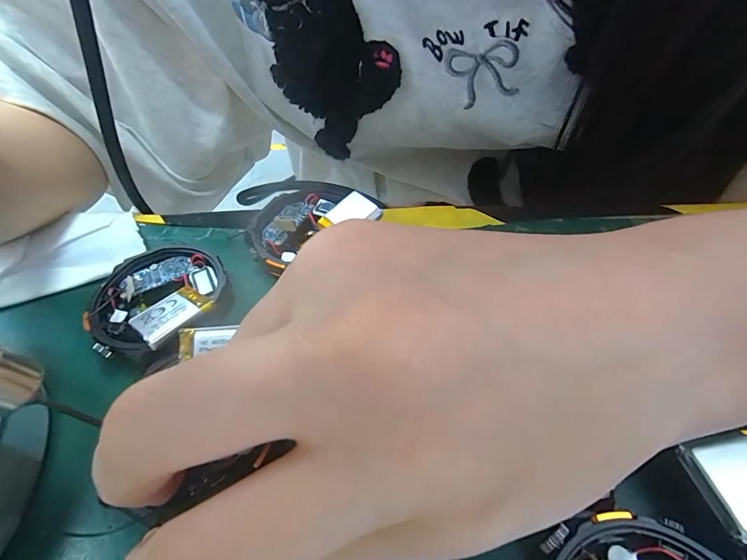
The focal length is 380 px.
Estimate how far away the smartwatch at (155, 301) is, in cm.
14.1
